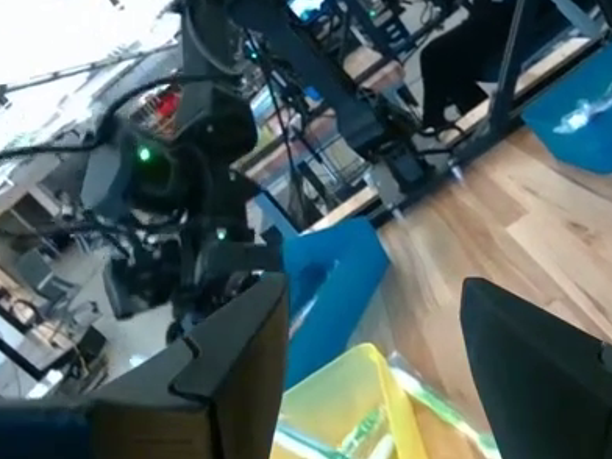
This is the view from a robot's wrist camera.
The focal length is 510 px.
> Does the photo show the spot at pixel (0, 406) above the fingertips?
no
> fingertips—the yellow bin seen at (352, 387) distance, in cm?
37.9 cm
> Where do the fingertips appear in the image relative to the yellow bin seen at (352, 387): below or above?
above
